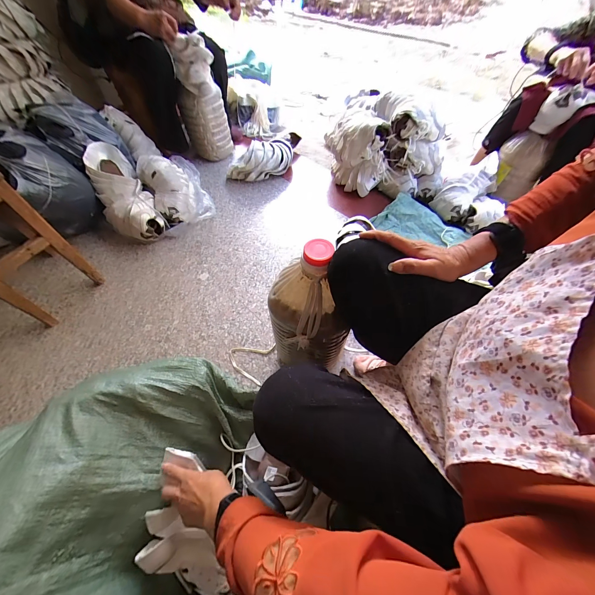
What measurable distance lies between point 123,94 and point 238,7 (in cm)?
79.2

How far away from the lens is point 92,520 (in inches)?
17.34

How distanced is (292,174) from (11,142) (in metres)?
1.034

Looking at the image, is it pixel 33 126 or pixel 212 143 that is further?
pixel 212 143

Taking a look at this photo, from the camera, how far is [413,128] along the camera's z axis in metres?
1.072

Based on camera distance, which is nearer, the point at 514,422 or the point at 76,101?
the point at 514,422

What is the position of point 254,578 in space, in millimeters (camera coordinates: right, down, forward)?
(-41, 265, 244)

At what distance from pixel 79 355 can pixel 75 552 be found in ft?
1.774

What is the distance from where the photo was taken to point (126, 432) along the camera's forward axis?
0.526 m

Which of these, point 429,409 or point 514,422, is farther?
point 429,409

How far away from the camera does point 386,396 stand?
37.1 cm

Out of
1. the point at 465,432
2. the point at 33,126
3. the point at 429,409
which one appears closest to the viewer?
the point at 465,432

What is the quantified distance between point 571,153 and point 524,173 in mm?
156

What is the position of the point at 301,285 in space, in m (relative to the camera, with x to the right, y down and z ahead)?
(0.008, -0.023, 0.501)

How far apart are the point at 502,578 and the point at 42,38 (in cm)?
203.3

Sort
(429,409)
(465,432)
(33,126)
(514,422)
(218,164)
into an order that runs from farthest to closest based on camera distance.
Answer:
(218,164) > (33,126) > (429,409) > (465,432) > (514,422)

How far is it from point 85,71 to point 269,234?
1.343 m

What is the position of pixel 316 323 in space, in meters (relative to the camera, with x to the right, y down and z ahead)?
(0.037, 0.051, 0.502)

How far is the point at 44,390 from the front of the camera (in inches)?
29.01

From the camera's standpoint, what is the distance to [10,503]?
378mm

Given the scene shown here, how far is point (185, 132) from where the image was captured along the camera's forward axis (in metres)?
1.318

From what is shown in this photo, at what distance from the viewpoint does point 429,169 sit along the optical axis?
1.193 meters

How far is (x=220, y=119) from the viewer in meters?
1.297
